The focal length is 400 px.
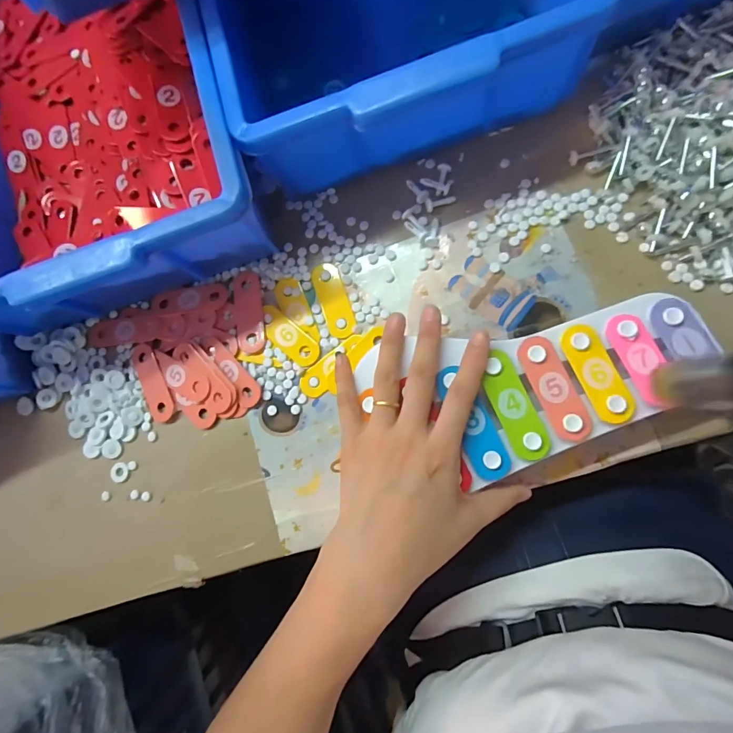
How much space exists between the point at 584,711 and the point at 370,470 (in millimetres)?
162

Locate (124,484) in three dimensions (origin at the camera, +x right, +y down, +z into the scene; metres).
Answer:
(-0.196, 0.095, 0.335)

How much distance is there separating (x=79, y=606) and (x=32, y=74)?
0.46 meters

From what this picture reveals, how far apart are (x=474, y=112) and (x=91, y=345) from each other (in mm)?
362

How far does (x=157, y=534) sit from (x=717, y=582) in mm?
405

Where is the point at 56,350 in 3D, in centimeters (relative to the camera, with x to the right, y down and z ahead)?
(-26.1, -1.4, 34.6)

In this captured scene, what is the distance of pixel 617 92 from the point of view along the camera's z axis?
0.30m

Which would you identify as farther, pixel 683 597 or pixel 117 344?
pixel 117 344

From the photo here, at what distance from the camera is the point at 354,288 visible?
0.32m

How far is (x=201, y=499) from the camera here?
0.33 metres

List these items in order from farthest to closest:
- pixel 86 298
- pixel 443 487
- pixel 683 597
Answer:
1. pixel 86 298
2. pixel 683 597
3. pixel 443 487

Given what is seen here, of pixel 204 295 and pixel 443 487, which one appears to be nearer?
pixel 443 487

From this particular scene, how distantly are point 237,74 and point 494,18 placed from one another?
21.3 centimetres

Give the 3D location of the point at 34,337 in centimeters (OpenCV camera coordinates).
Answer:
(-28.3, -2.6, 35.0)

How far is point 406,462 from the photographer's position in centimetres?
23.9

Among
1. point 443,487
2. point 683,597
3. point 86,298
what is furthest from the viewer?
point 86,298

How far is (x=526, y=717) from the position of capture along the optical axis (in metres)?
0.22

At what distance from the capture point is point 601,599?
0.880ft

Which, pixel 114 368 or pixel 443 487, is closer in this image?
pixel 443 487

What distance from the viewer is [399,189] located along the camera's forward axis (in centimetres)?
32.4

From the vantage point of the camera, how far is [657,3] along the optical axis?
272mm

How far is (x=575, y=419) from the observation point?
0.803 ft

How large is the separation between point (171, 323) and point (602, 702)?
0.38 meters
